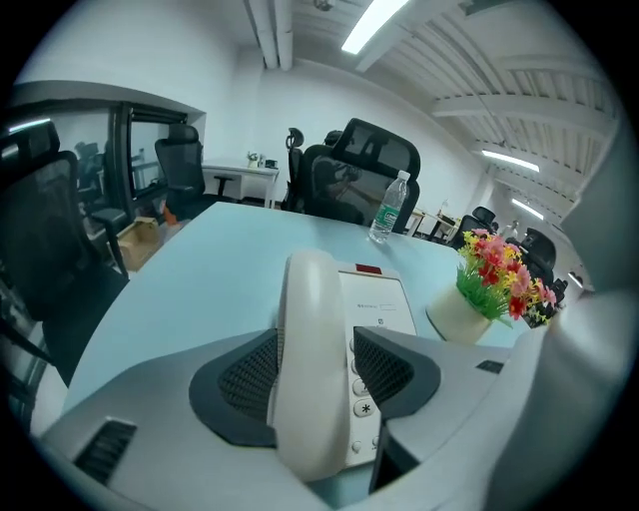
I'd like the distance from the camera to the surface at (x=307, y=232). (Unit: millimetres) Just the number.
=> 400
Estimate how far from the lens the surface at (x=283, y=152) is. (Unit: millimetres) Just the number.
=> 1872
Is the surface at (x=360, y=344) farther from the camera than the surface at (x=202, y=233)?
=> no
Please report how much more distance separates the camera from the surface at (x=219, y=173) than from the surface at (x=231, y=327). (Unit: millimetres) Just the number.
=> 1021
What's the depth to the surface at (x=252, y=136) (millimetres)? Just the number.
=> 1650
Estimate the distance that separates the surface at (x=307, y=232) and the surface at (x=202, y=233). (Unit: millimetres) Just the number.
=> 253
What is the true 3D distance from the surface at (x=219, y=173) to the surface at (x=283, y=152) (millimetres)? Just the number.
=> 1071
